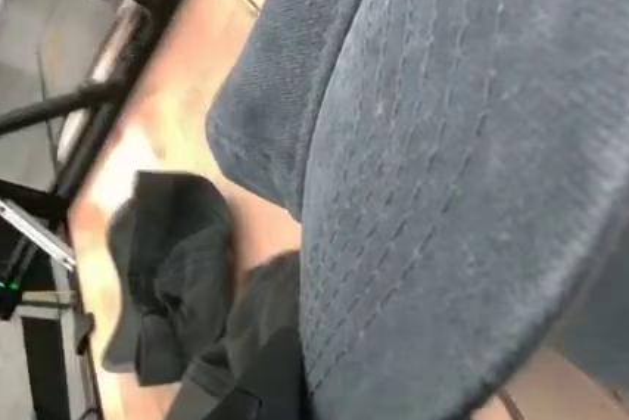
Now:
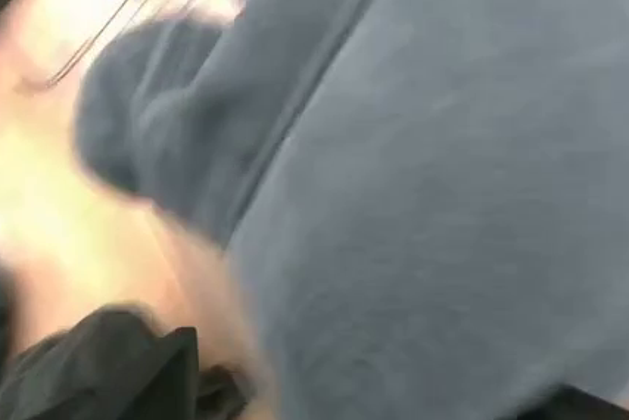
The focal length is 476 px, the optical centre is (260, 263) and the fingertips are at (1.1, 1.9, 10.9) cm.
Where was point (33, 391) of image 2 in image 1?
[275, 304]
